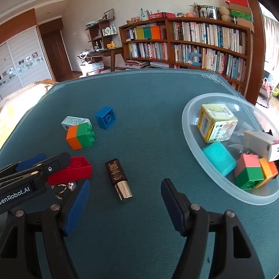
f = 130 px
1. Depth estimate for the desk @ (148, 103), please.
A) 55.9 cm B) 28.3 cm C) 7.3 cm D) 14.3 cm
B
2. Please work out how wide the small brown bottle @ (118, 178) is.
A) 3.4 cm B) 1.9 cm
B
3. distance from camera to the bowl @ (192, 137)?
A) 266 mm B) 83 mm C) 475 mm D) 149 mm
D
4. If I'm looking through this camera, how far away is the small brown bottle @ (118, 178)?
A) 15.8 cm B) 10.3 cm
A
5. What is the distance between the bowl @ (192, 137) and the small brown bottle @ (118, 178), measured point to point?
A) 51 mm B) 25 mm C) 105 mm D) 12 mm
C
